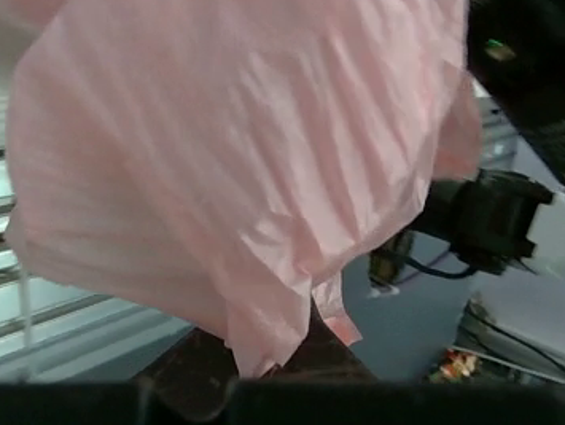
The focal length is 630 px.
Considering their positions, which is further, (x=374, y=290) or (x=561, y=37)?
(x=374, y=290)

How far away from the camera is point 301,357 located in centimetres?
9.1

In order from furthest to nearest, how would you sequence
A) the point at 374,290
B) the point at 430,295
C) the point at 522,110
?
the point at 430,295, the point at 374,290, the point at 522,110

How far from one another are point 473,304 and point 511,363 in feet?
0.31

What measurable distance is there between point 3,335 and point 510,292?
2.338 feet

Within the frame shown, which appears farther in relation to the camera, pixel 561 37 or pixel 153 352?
pixel 153 352

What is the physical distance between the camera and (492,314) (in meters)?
0.89

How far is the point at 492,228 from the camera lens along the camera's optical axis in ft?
1.75

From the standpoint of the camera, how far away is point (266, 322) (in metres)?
0.10

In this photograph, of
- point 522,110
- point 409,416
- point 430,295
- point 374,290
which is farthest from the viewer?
point 430,295

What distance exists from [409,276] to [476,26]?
0.51 meters

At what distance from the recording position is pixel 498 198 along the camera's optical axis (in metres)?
0.54

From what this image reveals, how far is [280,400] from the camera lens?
0.04 meters

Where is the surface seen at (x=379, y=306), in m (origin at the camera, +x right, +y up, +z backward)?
(0.103, -0.099, -0.659)

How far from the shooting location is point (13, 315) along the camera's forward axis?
1.074 ft

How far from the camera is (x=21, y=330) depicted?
33.4cm

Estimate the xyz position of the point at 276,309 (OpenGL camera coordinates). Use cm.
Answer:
(-0.1, -1.7, -11.1)

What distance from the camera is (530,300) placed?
849 millimetres

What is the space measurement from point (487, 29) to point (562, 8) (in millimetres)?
22

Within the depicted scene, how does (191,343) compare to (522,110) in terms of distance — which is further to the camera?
(522,110)

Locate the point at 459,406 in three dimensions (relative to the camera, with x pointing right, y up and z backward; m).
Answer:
(0.010, -0.011, -0.034)

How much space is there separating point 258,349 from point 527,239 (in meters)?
0.47
